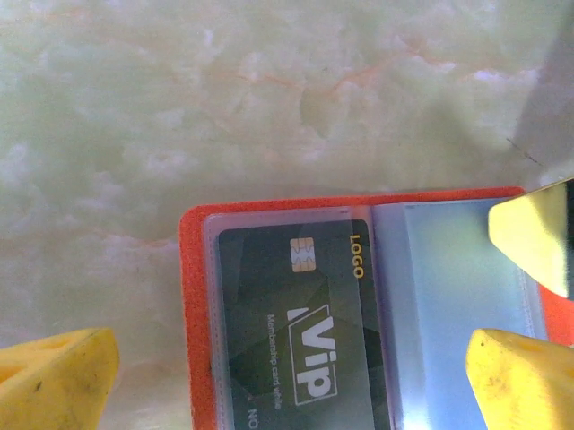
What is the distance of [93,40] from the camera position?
5.14 inches

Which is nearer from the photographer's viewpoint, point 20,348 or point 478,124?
point 20,348

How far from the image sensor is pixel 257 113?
139mm

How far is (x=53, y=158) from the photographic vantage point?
0.124 m

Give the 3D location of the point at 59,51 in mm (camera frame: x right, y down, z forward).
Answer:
(-83, -60, 128)

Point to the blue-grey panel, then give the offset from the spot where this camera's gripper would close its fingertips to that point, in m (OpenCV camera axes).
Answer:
(439,296), offset (0.056, 0.001, 0.035)

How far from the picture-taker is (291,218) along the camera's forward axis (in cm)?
12.2

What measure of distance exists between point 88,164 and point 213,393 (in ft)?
0.296

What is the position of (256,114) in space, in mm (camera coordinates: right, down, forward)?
(-12, -40, 138)

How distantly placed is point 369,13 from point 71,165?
13.5cm

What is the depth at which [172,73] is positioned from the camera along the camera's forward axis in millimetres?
134

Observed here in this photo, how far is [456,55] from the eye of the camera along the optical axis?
157mm

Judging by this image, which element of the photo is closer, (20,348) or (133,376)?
(20,348)

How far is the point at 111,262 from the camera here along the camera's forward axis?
0.124 metres

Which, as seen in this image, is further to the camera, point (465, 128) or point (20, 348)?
point (465, 128)

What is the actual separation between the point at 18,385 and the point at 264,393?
0.069 meters

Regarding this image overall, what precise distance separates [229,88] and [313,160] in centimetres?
4.4

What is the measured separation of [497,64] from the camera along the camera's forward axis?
0.160 meters
